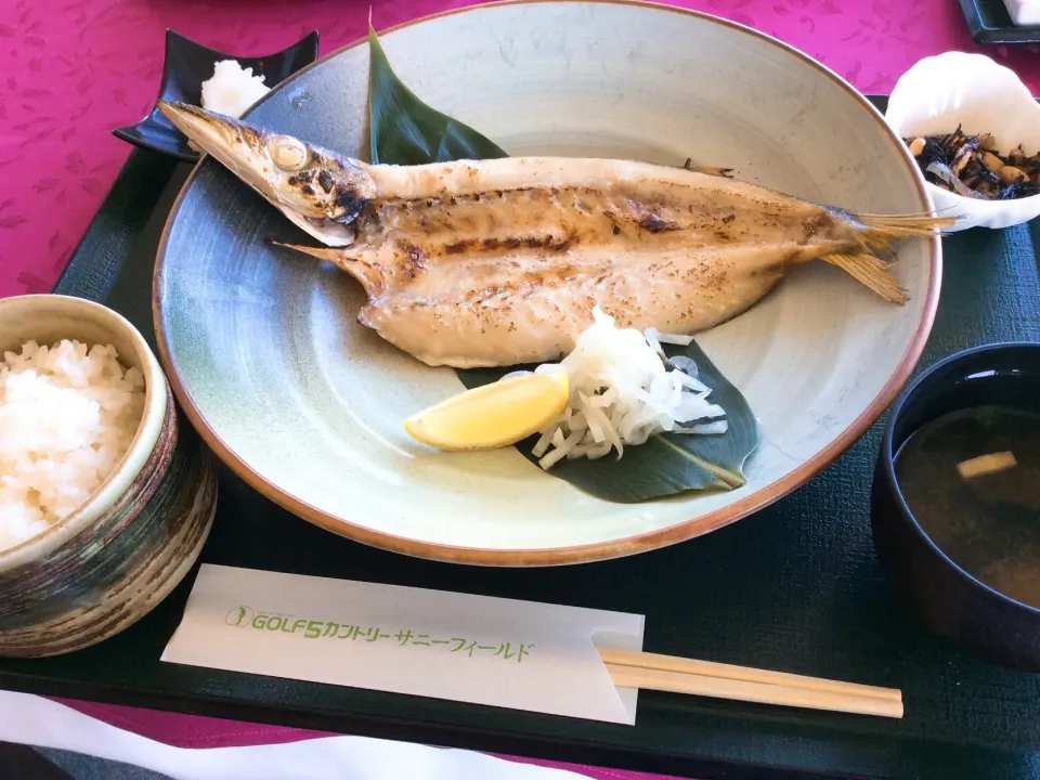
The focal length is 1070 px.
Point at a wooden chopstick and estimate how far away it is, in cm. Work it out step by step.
Pixel: (746, 685)
Edge pixels: (603, 661), (900, 704)
Size in the image = √((900 - 603)² + (704 - 661)²) = 300 px
Actual size ≈ 8.3 cm
Depth = focal length × actual size / size in the image = 1070 × 8.3 / 300 = 29.6 cm
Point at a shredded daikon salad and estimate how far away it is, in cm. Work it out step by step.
Pixel: (625, 393)
Edge pixels: (541, 432), (694, 376)
Size in the image = √((694 - 541)² + (432 - 376)²) = 163 px
Actual size ≈ 5.2 cm
Depth = focal length × actual size / size in the image = 1070 × 5.2 / 163 = 34.1 cm
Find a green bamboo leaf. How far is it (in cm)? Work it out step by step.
Pixel: (609, 472)
Edge pixels: (368, 30), (700, 489)
Size in the image = √((700 - 368)² + (489 - 30)²) = 566 px
Actual size ≈ 17.7 cm
Depth = focal length × actual size / size in the image = 1070 × 17.7 / 566 = 33.5 cm
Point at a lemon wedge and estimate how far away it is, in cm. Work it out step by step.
Pixel: (493, 413)
Edge pixels: (408, 434), (569, 391)
Size in the image = √((569 - 408)² + (434 - 391)²) = 167 px
Actual size ≈ 5.2 cm
Depth = focal length × actual size / size in the image = 1070 × 5.2 / 167 = 33.3 cm
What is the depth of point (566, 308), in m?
0.376
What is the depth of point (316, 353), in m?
0.370
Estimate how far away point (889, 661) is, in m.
0.301
